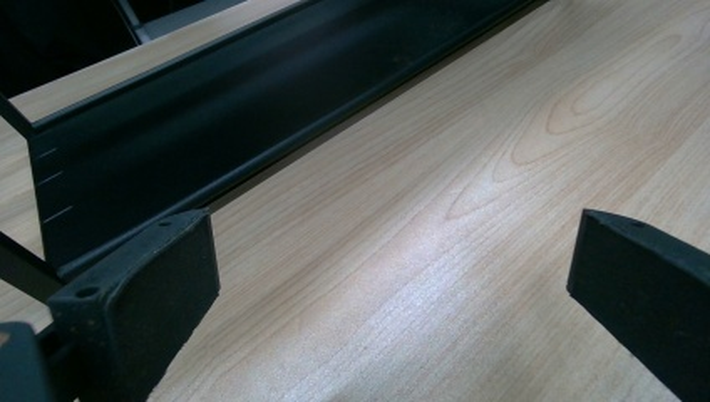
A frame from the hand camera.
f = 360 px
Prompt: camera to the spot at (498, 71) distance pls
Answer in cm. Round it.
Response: About 32 cm.

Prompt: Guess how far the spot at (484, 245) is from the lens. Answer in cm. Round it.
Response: About 19 cm.

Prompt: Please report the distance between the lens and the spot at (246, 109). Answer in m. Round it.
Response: About 0.32 m.

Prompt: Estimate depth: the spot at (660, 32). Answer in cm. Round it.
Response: About 32 cm.

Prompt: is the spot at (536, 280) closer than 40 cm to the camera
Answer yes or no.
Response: Yes.

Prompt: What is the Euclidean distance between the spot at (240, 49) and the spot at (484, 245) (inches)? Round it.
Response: About 14 in.

